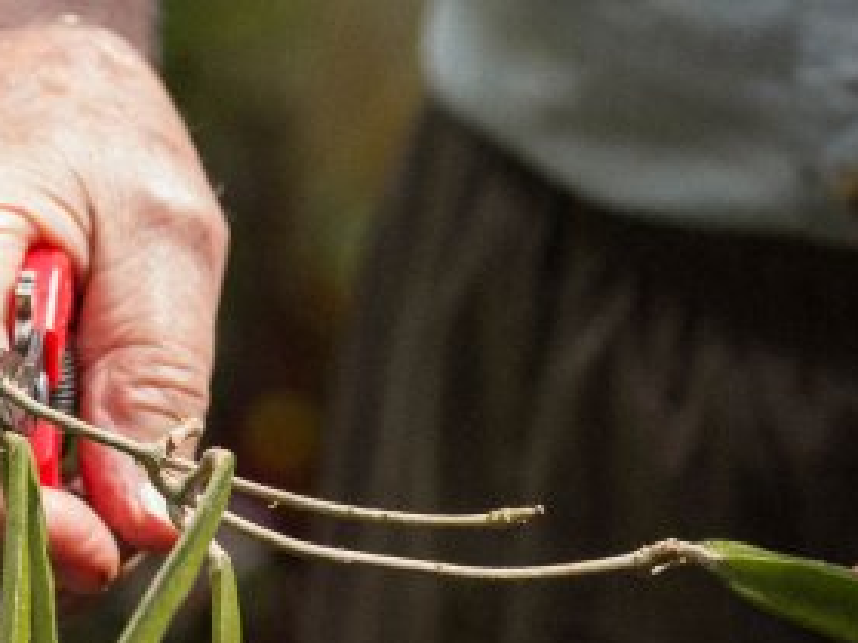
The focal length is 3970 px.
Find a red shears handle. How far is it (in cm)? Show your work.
Position in the image: (53, 346)
Edge pixels: (41, 247), (53, 484)
Size in pixels = sqrt((53 - 41)^2 + (484 - 247)^2) = 237 px
Real size ≈ 5.7 cm
Depth = focal length * real size / size in pixels = 3970 * 5.7 / 237 = 95.5 cm
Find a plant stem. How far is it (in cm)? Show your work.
Position in the image: (472, 570)
Edge pixels: (226, 521), (705, 558)
Size in pixels = sqrt((705 - 226)^2 + (558 - 521)^2) = 480 px
Real size ≈ 10.8 cm
Depth = focal length * real size / size in pixels = 3970 * 10.8 / 480 = 89.3 cm
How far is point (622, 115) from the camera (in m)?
1.305
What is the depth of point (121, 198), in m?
0.996
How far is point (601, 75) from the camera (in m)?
1.307
